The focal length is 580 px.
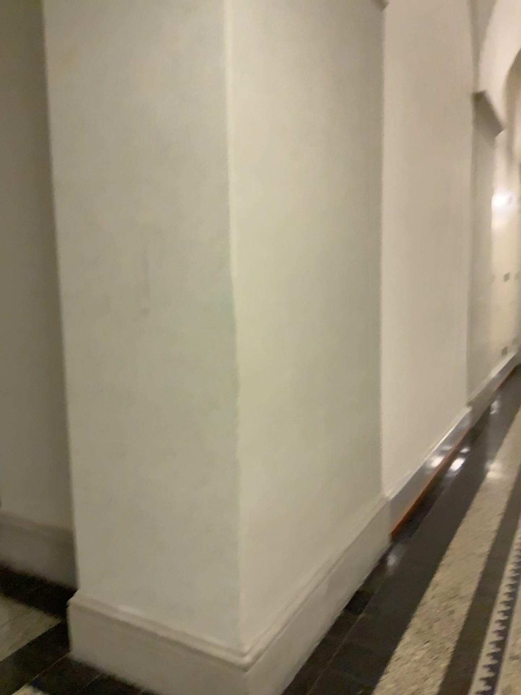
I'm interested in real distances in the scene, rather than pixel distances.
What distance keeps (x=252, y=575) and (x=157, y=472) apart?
472 mm

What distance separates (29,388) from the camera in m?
2.85

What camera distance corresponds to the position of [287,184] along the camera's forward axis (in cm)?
194

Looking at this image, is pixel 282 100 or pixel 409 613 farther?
pixel 409 613

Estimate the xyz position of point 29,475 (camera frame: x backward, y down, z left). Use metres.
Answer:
(-2.94, 0.69, 1.17)

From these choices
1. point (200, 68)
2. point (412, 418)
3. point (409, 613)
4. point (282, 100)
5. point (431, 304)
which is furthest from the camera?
point (431, 304)

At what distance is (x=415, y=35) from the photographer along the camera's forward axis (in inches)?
129

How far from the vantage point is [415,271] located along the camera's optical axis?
11.2 feet

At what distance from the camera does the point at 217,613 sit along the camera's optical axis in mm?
1933

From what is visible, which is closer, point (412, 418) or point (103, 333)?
point (103, 333)

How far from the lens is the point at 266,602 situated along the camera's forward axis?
2.08 meters

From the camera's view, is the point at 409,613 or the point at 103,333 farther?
the point at 409,613

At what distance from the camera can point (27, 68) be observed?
106 inches

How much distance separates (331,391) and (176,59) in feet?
4.34

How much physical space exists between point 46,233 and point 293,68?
57.2 inches

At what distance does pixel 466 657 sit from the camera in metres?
2.18

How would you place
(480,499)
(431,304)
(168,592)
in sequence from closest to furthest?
1. (168,592)
2. (480,499)
3. (431,304)

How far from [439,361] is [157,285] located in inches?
123

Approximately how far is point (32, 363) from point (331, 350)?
1490mm

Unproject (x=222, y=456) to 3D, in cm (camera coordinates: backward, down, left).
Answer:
(-186, 37, 12)

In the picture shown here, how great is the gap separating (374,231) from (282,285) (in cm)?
109

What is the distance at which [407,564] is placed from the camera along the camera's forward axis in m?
3.00

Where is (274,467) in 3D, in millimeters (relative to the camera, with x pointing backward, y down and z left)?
(-2043, 449, -52)
